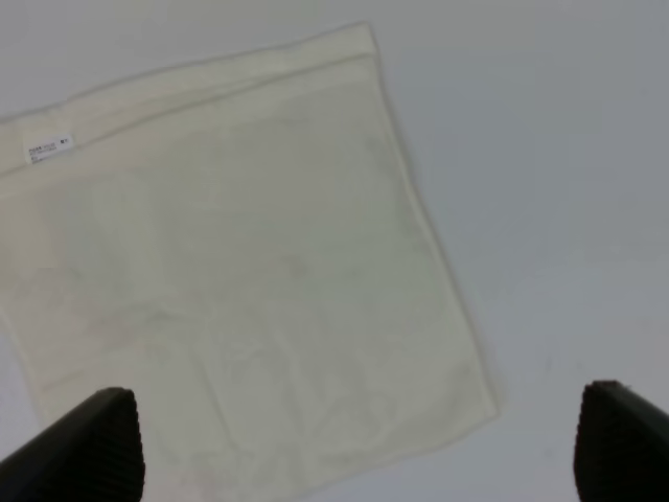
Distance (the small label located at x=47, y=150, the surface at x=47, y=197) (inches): 1.0
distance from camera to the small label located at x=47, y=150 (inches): 14.1
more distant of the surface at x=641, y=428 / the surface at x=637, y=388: surface at x=637, y=388
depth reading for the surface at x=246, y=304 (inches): 14.4
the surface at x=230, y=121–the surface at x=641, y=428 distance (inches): 12.1
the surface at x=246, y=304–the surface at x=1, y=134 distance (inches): 6.5
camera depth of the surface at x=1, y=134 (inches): 14.0
